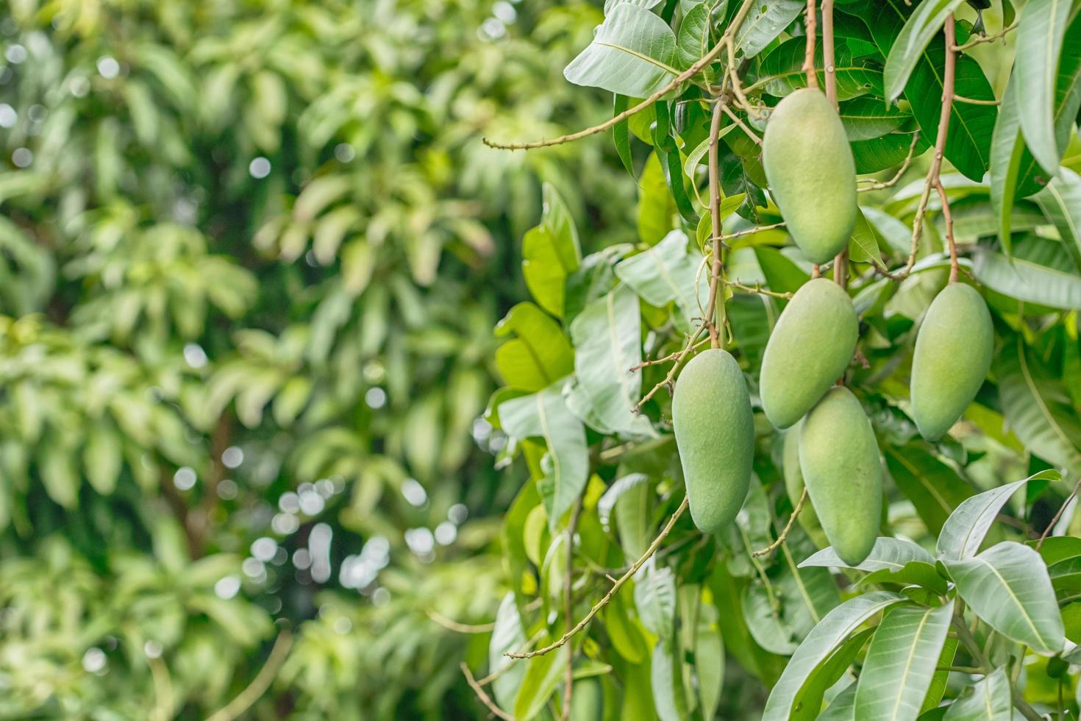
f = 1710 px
(1) Pixel (x=909, y=619) and the unripe mango fruit seen at (x=713, y=437): which of them is farther from the lens?
Solution: pixel (x=909, y=619)
(2) Tell me the distance from the viewpoint to pixel (x=568, y=416). I need it in metres. Leave out the unit.
Solution: 1.8
(3) Find the depth of the drooping leaf seen at (x=1012, y=594). I need it in metres. Leave out the unit.
Solution: 1.2
